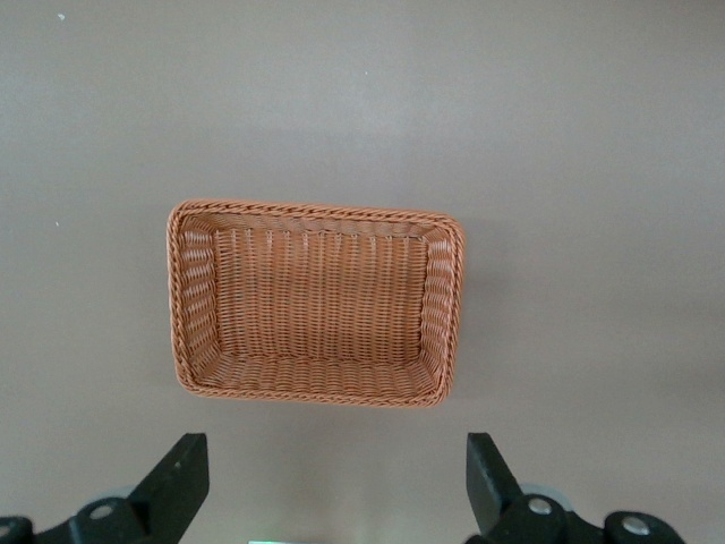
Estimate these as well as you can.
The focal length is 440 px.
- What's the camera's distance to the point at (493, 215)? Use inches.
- Roughly 22 inches
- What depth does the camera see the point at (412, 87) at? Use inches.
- Roughly 21 inches
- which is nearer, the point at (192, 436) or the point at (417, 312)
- The point at (192, 436)
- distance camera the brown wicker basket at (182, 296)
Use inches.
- Roughly 21 inches
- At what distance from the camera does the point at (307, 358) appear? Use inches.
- Roughly 24 inches
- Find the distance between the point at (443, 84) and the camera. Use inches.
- Roughly 21 inches
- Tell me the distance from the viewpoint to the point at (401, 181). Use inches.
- Roughly 22 inches
